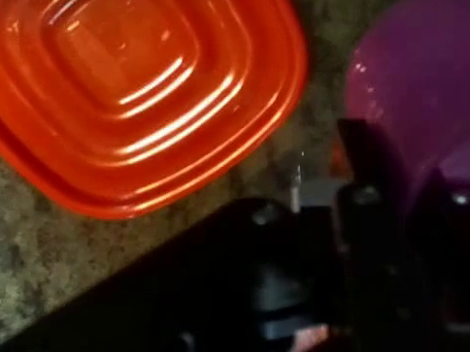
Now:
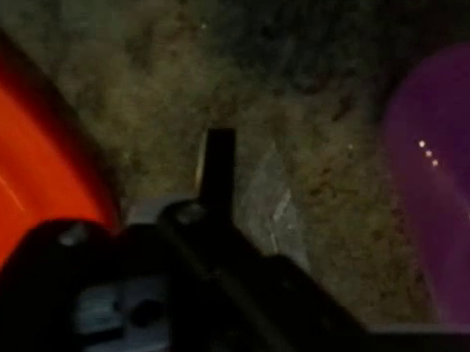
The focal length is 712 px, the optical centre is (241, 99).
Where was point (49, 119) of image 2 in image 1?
out of view
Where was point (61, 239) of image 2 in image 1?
on the gripper
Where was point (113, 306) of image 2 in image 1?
on the gripper
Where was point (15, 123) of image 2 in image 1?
out of view
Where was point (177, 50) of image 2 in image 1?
out of view
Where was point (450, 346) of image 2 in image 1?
on the gripper
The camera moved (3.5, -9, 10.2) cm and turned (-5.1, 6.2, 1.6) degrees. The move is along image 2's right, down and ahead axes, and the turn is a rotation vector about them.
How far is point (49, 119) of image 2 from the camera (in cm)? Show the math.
Same point in image 1: out of view, so can't triangulate
Depth ≈ 20.6 cm
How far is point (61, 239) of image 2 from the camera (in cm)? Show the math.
Same point in image 1: it moves with the camera, so can't triangulate
Depth ≈ 11.2 cm
